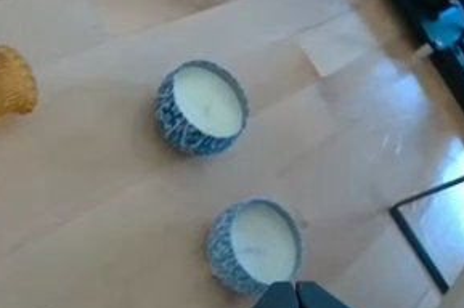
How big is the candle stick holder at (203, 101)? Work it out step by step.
Real size ≈ 6.5 cm
Edges: (203, 61), (203, 154)
Apparent size = 154 − 61 = 93 px
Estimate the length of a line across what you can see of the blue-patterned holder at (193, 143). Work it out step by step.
Real size ≈ 6.5 cm
Edges: (203, 61), (203, 154)
Apparent size = 154 − 61 = 93 px
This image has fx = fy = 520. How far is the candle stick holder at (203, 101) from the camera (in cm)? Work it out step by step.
Depth = focal length × real size ÷ apparent size = 520 × 6.5 ÷ 93 = 36.3 cm
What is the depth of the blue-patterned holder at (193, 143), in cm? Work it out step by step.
Depth = focal length × real size ÷ apparent size = 520 × 6.5 ÷ 93 = 36.3 cm
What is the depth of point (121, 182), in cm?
32.9
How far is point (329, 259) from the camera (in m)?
0.407
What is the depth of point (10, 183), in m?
0.290
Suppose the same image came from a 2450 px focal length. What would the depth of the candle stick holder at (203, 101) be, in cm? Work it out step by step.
Depth = focal length × real size ÷ apparent size = 2450 × 6.5 ÷ 93 = 171.2 cm
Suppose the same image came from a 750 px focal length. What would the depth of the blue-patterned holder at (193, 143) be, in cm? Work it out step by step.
Depth = focal length × real size ÷ apparent size = 750 × 6.5 ÷ 93 = 52.4 cm
